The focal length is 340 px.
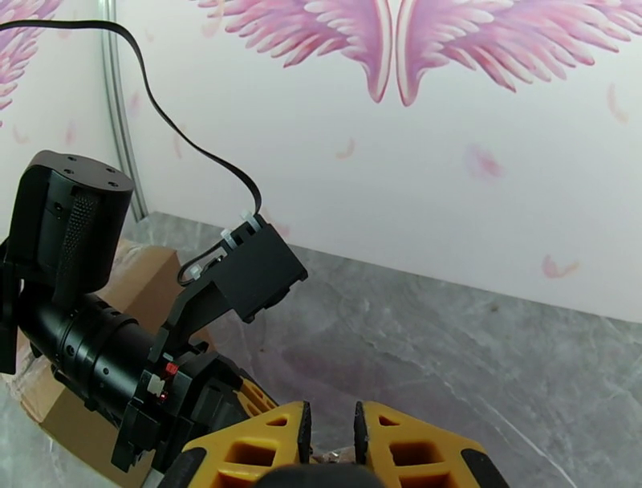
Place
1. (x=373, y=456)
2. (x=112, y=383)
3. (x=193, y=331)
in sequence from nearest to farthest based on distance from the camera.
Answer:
(x=373, y=456) < (x=112, y=383) < (x=193, y=331)

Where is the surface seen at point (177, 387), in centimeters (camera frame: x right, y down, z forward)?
(-6.8, 6.2, 12.8)

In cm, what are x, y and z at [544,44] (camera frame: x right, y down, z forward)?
(26.6, -25.0, 29.4)

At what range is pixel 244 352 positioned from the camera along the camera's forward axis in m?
0.414

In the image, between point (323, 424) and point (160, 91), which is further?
point (160, 91)

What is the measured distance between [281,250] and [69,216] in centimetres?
10.5

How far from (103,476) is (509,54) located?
24.97 inches

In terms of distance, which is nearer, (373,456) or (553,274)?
(373,456)

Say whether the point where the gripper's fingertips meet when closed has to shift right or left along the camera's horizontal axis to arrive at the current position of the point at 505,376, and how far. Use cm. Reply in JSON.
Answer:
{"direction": "right", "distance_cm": 22.0}

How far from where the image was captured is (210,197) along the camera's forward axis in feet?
2.102

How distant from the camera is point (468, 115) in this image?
1.279ft

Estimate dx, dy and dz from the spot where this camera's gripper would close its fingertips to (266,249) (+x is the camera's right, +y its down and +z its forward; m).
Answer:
(-0.033, -0.047, 0.070)

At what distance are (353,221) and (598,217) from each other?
0.392m

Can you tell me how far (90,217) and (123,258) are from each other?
8.50 inches

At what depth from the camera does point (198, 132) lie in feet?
1.866

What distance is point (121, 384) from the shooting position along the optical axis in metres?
0.128

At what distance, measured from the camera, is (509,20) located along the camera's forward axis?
0.299 m

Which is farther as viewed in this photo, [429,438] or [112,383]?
[112,383]

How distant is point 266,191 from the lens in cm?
57.8

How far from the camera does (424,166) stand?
17.73 inches

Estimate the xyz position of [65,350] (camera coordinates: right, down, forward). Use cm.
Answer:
(-13.7, 5.4, 12.4)

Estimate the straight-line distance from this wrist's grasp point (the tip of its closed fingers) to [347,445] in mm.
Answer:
273

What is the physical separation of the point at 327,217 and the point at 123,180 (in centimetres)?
41.9

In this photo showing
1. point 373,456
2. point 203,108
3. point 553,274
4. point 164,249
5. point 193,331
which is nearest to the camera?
point 373,456

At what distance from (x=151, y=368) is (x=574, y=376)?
48.8cm

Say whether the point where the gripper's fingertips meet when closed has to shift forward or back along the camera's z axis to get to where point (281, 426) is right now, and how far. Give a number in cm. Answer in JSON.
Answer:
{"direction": "back", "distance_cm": 1.7}

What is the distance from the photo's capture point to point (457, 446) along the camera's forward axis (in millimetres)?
61
